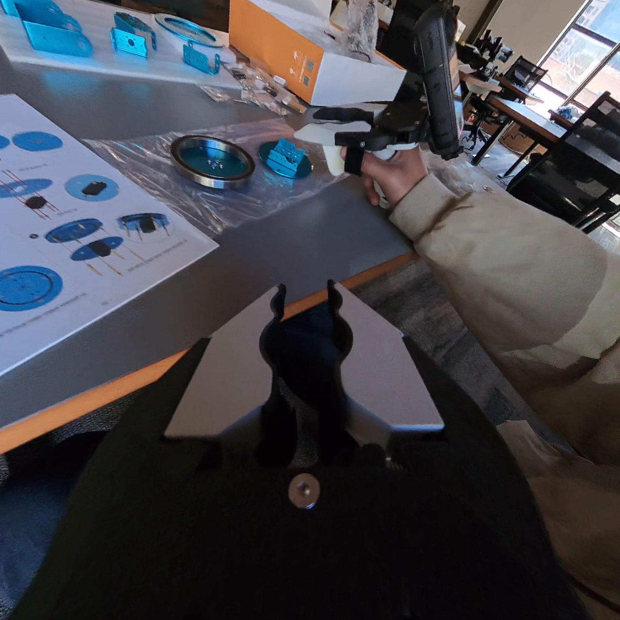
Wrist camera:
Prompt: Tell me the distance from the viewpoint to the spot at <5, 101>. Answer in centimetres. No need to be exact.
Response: 27 cm.

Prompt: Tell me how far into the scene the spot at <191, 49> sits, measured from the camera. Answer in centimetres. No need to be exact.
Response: 44 cm.

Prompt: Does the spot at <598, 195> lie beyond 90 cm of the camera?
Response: Yes.

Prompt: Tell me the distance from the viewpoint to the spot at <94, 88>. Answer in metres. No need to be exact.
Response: 0.33 m.

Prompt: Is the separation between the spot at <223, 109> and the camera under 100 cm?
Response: Yes.

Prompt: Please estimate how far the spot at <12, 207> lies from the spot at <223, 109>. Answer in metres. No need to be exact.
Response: 0.33 m.

